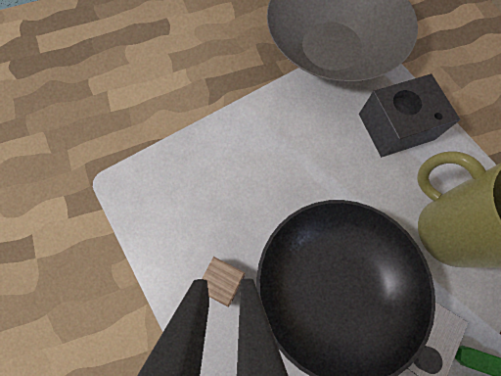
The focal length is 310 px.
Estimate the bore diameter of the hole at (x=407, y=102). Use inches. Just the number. 1.1
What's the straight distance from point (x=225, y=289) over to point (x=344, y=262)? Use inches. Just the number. 4.6
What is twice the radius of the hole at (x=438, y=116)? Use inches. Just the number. 0.3
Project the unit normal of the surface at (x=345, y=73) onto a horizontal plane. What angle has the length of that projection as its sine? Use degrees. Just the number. 37
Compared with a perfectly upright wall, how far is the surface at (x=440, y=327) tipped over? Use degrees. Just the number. 90
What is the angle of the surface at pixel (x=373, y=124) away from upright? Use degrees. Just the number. 0
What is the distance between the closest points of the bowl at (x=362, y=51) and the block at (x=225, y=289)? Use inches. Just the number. 8.0
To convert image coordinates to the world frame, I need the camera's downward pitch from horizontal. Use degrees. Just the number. 72
